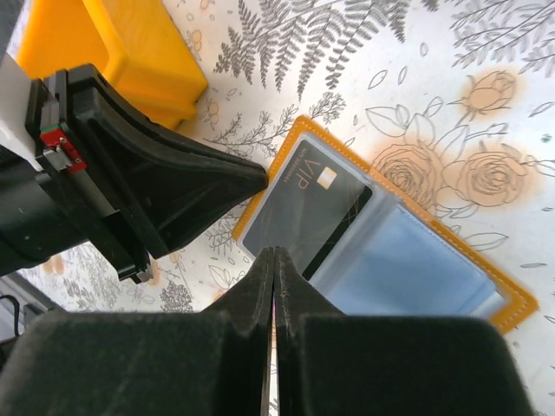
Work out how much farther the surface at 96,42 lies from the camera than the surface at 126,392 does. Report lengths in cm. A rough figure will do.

Depth difference is 26 centimetres.

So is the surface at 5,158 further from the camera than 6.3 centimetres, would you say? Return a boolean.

True

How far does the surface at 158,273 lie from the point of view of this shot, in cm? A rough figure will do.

It's 32 centimetres away.

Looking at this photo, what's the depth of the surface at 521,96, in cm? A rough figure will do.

Depth: 15 centimetres.

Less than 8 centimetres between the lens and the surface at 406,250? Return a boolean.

False

